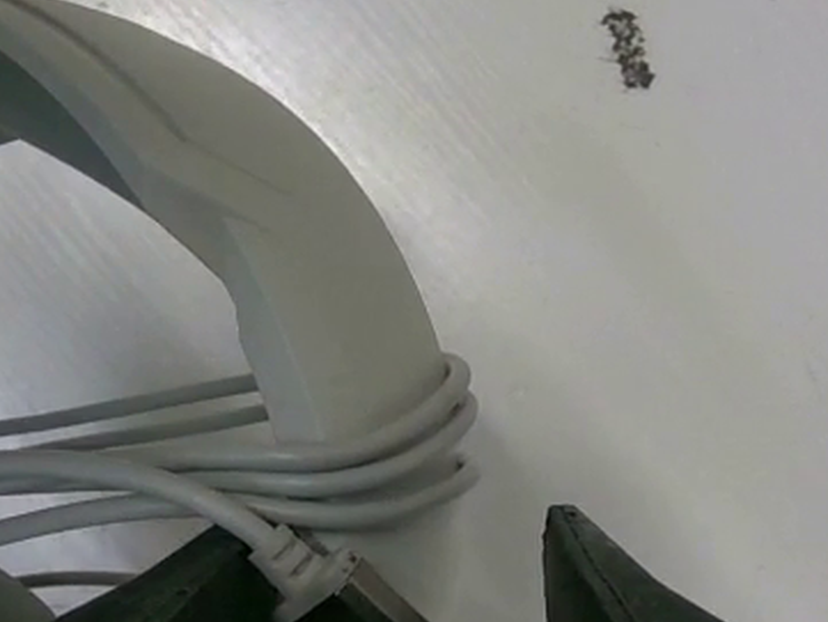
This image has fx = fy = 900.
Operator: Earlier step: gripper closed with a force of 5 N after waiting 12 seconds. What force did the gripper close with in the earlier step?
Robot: The gripper closed with a force of 5 N.
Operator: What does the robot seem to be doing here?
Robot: It seems to be handling the plug end of a grey cable that is wrapped around a pale curved object.
Operator: what sideways move puts the gripper in line with the spot at pixel (x=205, y=150)?
Robot: 29 mm to the left
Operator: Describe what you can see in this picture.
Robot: A pale, curved plastic-looking object with a grey cable wound around it rests on a light surface with a dark smudge, and dark gripper fingers show at the bottom edge.
Operator: Tell me the along-axis distance from the gripper's tips to the spot at pixel (x=205, y=150).
Robot: around 33 mm
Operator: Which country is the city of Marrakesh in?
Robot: Marrakesh is in Morocco.
